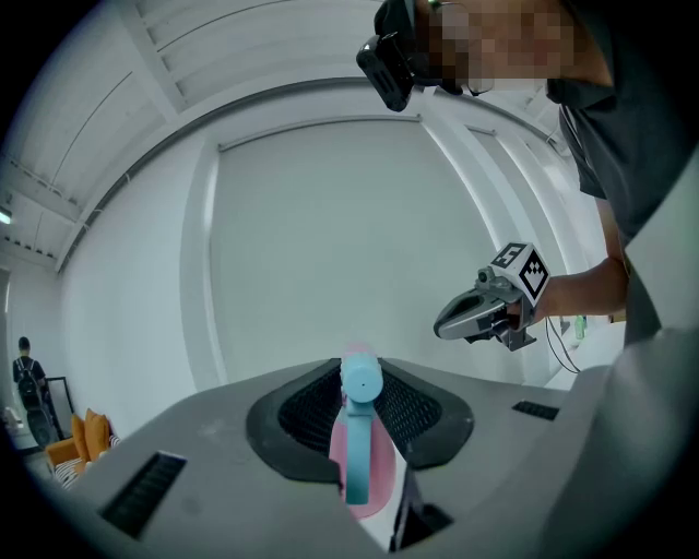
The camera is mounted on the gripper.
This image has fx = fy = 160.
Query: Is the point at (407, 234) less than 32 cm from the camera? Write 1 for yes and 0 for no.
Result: 0
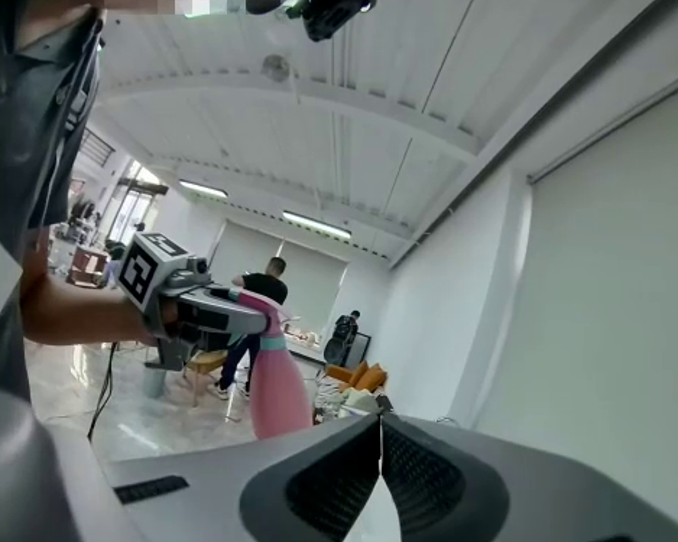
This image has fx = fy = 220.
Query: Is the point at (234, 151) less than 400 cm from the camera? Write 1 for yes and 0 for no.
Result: 1
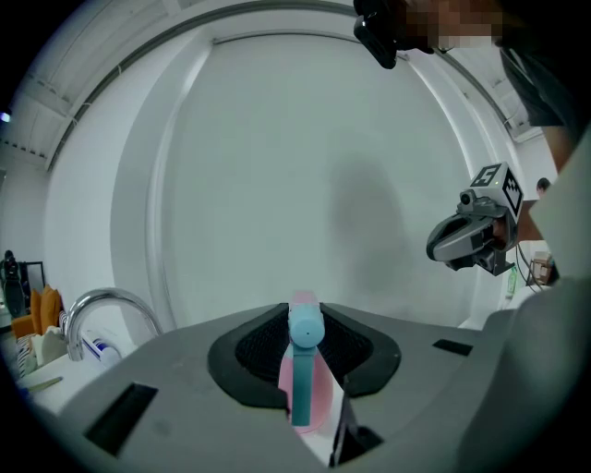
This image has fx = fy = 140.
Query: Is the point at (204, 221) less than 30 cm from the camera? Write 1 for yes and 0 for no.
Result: 0
